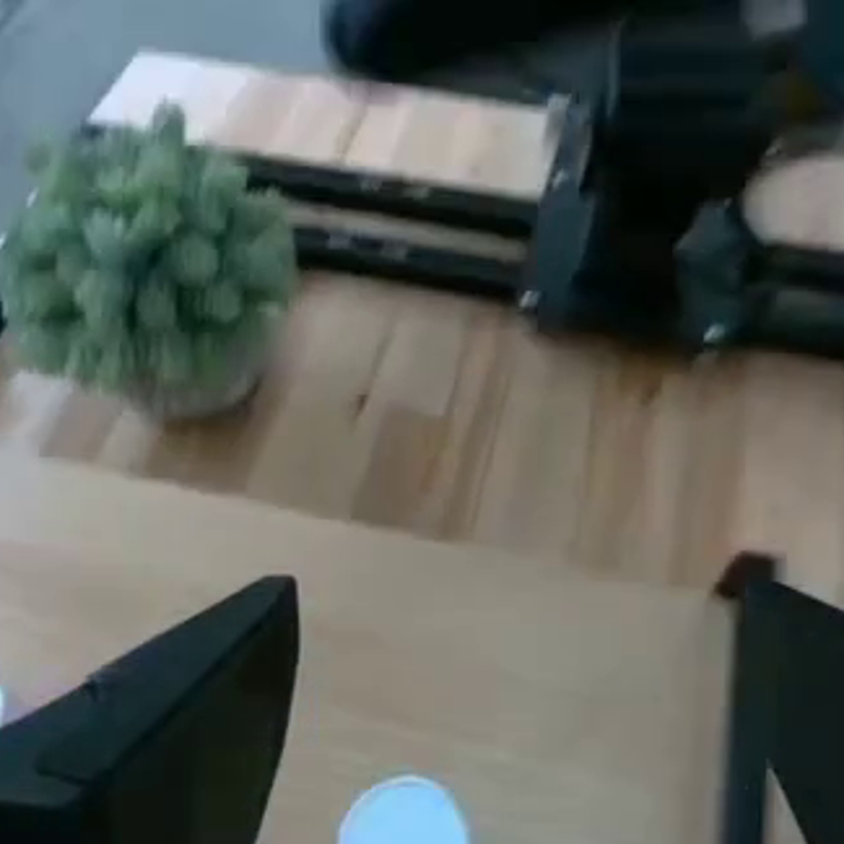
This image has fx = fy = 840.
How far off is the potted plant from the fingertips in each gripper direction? That's 15.1cm left, 1.7cm up and 28.7cm forward.
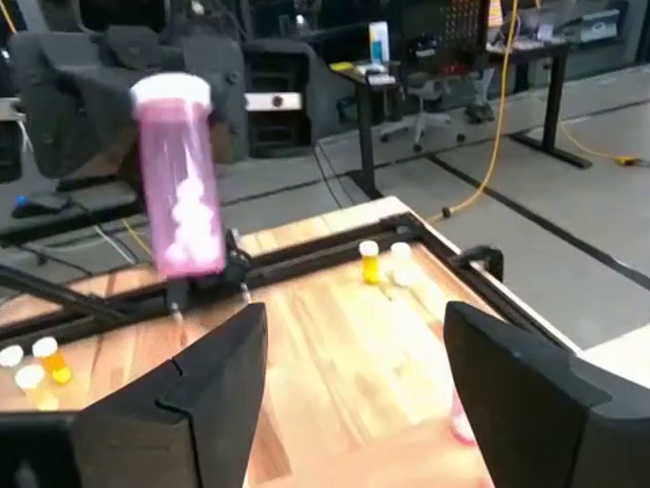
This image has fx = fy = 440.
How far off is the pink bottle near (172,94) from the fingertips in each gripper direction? That's 6.0cm left, 5.1cm up and 5.7cm forward.
